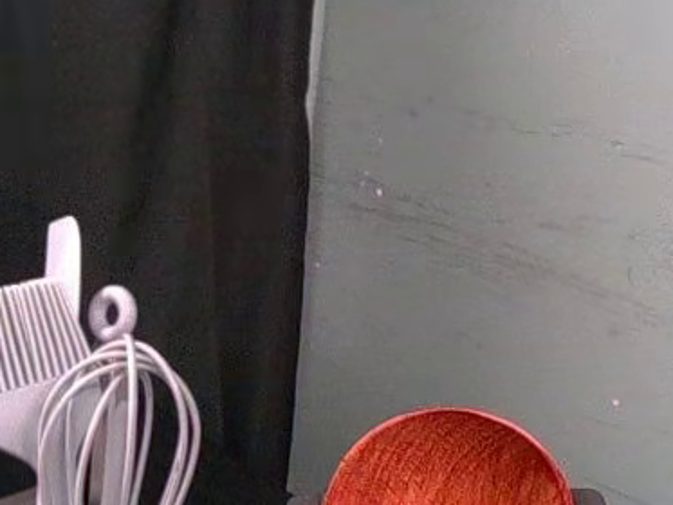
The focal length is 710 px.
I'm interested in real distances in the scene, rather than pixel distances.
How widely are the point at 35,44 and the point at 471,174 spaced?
18.30 inches

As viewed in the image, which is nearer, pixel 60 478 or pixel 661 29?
pixel 60 478

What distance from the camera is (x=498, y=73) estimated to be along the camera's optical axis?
0.71m

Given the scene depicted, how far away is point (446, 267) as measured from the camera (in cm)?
78.8

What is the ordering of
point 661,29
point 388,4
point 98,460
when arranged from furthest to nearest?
point 388,4, point 661,29, point 98,460

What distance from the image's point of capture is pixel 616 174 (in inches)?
25.32

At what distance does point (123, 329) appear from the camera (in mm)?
248

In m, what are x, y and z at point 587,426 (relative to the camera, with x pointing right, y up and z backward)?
(0.253, -0.176, -0.697)

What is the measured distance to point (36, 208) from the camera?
0.80 metres

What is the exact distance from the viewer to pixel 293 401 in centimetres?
98.7

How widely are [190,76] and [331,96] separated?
16.6 cm

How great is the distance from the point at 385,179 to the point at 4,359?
64.0 cm

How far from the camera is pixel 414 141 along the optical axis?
797 millimetres

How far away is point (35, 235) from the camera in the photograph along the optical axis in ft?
2.64

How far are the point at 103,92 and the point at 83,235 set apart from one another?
16.3 centimetres

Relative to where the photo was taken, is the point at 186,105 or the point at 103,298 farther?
the point at 186,105

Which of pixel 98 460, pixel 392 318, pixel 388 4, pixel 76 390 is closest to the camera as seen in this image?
pixel 76 390

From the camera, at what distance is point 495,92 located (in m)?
0.72

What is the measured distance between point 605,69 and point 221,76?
436 mm

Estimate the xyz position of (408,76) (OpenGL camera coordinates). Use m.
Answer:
(0.081, 0.196, -0.790)

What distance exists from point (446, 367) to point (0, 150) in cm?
52.8

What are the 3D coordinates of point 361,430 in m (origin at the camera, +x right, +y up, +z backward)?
(0.034, -0.229, -0.915)

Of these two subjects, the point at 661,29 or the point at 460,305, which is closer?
the point at 661,29
